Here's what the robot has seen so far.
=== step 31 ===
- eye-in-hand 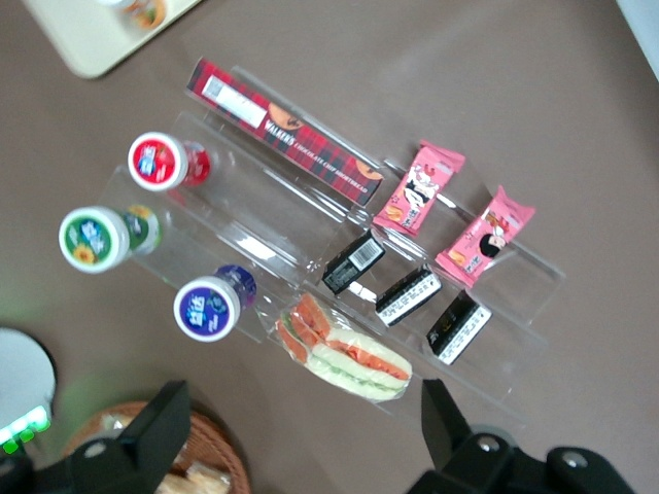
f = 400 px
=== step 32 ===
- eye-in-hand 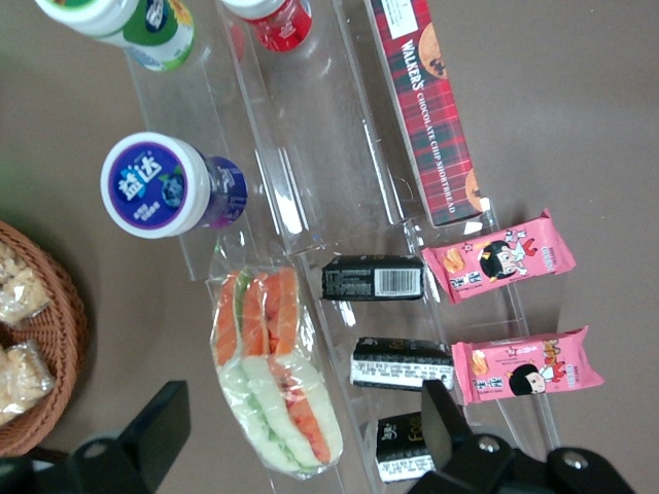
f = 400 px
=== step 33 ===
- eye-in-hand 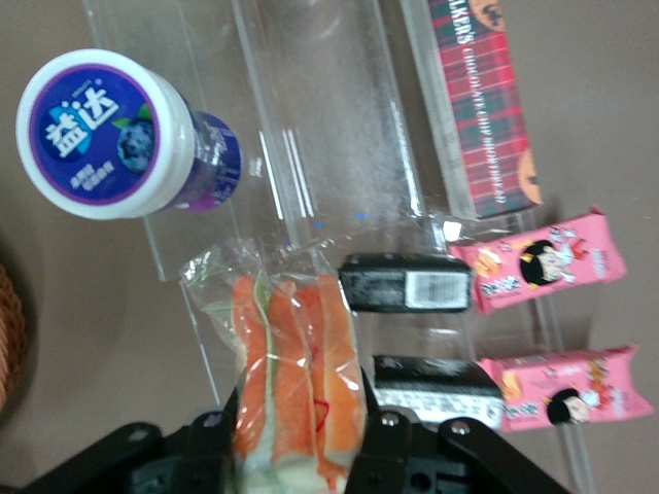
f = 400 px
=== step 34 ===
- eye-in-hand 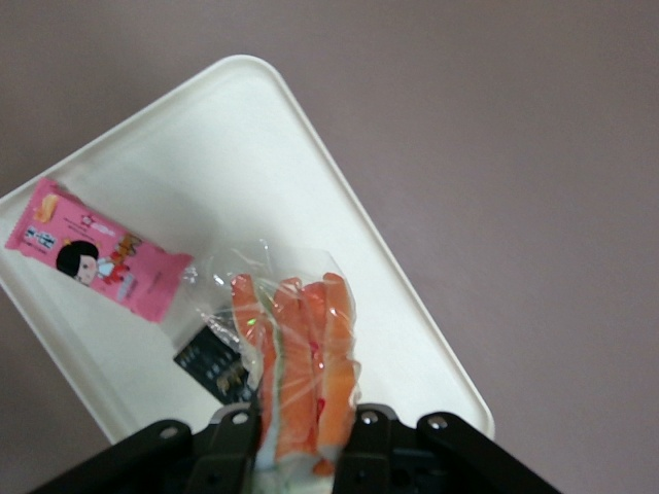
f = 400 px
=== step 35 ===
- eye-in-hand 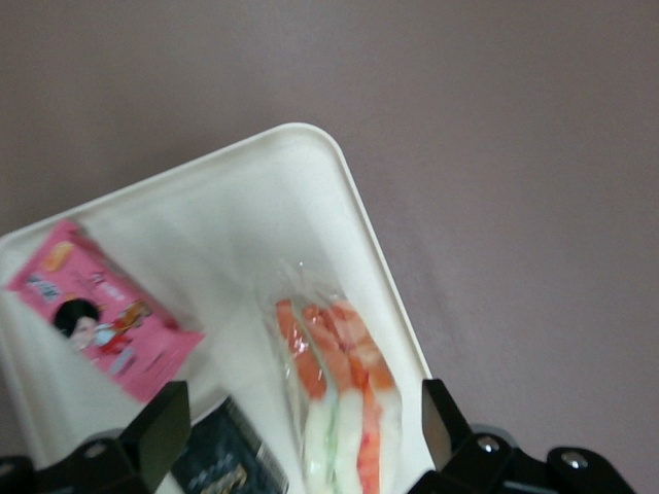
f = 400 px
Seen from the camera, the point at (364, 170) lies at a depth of 282 mm.
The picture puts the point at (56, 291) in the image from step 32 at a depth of 409 mm.
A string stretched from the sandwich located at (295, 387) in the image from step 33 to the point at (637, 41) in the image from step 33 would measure 399 mm.
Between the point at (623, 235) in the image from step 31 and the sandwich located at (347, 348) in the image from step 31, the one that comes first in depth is the sandwich located at (347, 348) in the image from step 31.
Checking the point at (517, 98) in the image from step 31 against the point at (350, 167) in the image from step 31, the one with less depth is the point at (350, 167) in the image from step 31.
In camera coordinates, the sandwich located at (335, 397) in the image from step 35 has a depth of 252 mm.
